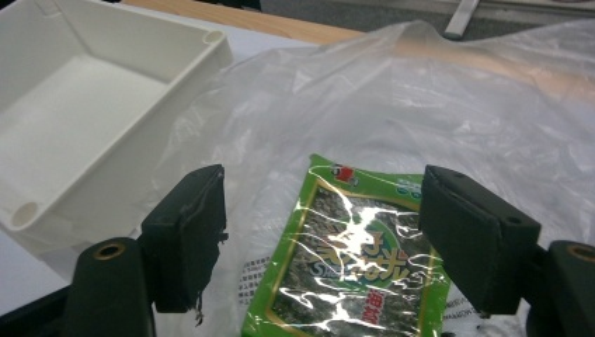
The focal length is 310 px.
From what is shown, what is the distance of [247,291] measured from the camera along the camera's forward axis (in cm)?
19.4

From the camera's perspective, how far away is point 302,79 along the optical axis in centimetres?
21.4

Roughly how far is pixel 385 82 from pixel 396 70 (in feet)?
0.040

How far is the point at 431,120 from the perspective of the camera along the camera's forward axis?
220 mm

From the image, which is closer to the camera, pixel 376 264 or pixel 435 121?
pixel 376 264

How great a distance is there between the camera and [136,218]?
0.798 ft

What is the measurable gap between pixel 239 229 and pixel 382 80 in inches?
5.73

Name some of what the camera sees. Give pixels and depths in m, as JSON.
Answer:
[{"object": "green snack packet", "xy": [351, 259], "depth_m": 0.189}]

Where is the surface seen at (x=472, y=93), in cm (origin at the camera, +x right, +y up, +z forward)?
(12.3, 5.2, 21.3)

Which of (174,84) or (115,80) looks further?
(115,80)

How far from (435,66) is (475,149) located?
6.6 centimetres

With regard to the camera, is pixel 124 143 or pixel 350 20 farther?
pixel 350 20

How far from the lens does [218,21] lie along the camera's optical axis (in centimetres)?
43.7

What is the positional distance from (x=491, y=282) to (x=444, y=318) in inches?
5.32

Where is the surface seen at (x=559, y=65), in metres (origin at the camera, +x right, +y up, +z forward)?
(0.154, 0.060, 0.178)

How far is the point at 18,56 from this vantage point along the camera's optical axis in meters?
0.356

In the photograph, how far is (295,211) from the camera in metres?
0.205

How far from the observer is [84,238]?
0.207 metres
